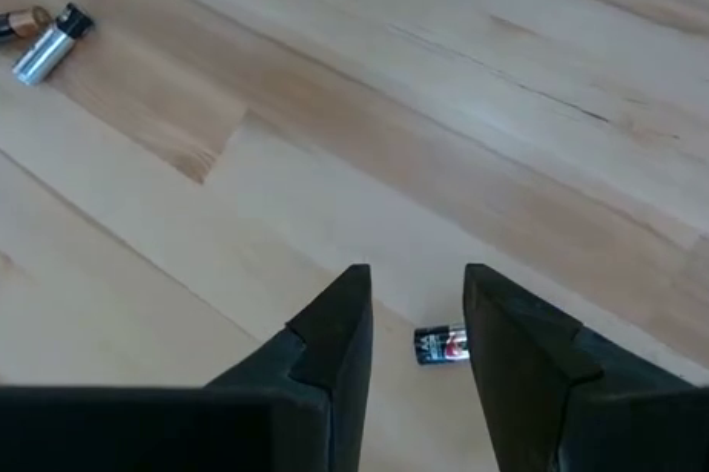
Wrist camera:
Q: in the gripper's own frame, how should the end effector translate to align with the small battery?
0.018 m to the right / 0.061 m down.
